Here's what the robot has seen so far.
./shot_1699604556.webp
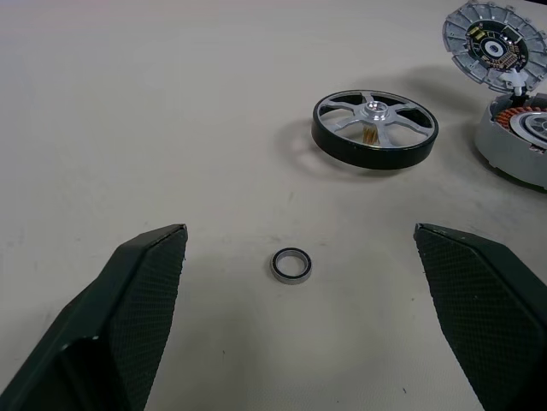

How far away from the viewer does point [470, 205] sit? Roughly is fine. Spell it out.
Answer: Nineteen centimetres
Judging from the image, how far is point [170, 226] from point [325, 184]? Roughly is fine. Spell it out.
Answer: Thirteen centimetres
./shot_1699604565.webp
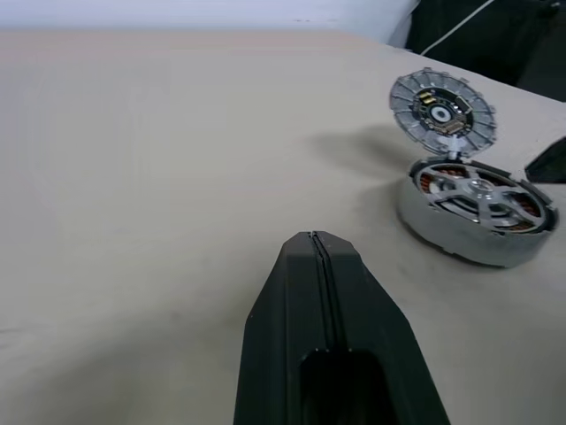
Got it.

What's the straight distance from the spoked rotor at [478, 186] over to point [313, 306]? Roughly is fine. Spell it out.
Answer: Twenty-one centimetres
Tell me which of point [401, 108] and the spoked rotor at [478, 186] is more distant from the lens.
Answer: Point [401, 108]
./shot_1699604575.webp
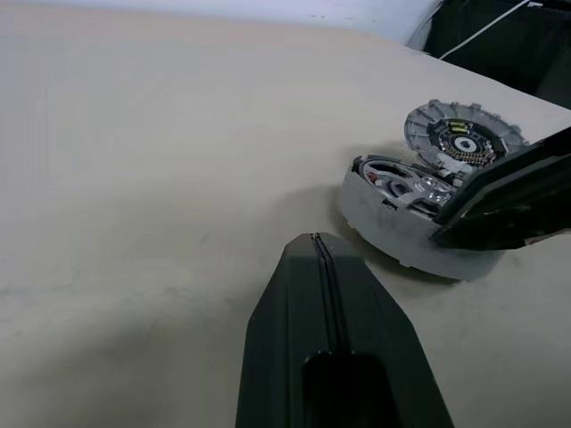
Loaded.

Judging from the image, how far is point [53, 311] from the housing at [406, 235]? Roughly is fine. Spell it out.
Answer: Fifteen centimetres
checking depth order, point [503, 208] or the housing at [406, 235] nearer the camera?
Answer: Point [503, 208]
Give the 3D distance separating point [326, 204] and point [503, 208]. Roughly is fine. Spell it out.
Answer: Ten centimetres
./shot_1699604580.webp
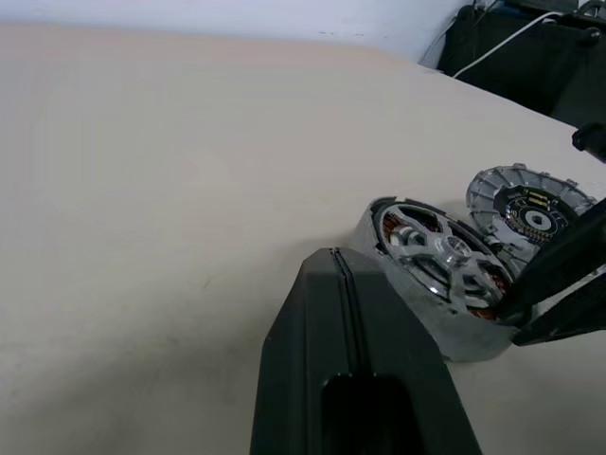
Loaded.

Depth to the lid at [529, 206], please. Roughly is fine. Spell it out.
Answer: Twenty-three centimetres
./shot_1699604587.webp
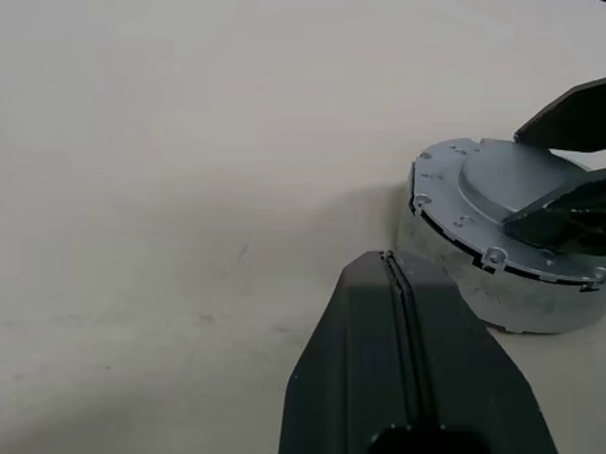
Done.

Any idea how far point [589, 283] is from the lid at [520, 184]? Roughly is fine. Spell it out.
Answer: Five centimetres
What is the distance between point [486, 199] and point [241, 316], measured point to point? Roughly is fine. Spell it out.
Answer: Nine centimetres
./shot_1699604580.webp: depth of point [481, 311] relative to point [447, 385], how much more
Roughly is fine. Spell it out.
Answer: Nine centimetres
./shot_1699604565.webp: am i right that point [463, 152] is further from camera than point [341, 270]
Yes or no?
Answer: Yes
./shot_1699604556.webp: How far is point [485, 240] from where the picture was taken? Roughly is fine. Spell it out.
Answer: Eight centimetres
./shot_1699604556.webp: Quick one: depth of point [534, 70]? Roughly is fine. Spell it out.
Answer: Twenty-four centimetres
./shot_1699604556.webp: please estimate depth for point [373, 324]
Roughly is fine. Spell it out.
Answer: Thirteen centimetres
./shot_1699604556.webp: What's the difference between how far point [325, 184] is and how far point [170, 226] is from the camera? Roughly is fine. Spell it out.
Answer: Eleven centimetres
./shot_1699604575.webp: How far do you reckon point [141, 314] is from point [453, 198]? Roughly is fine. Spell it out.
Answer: Fourteen centimetres
